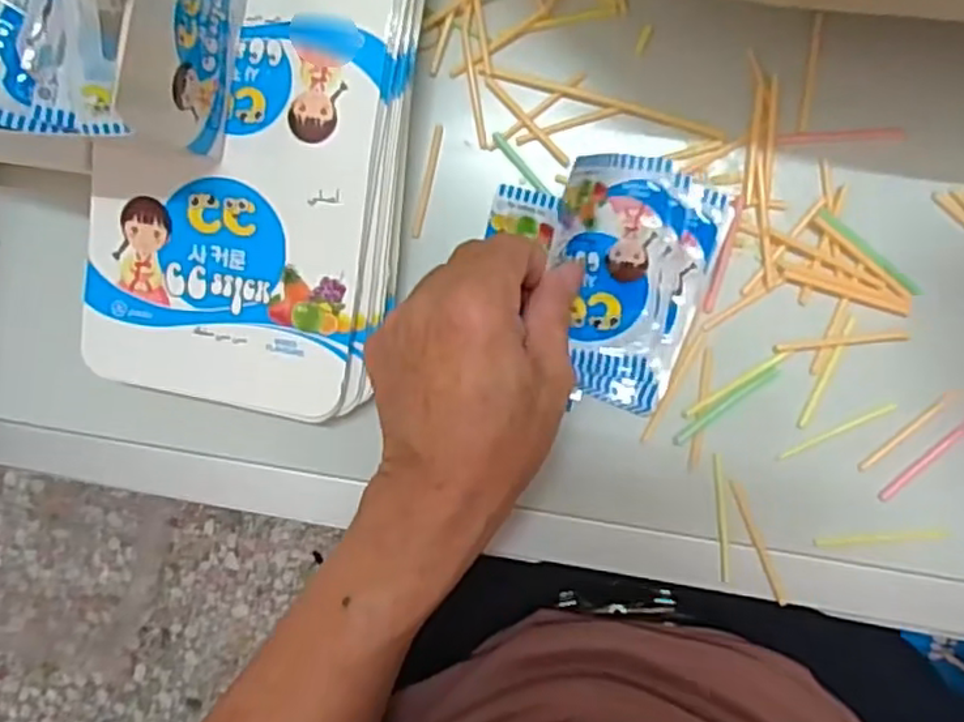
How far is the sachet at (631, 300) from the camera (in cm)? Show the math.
Opposite edges: (662, 158), (583, 397)
Physical size: about 12.0 cm
Size in the image = sqrt((662 - 583)^2 + (397 - 158)^2) = 252 px
Focal length: about 780 px
Distance = focal length * physical size / size in the image = 780 * 12.0 / 252 = 37.1 cm
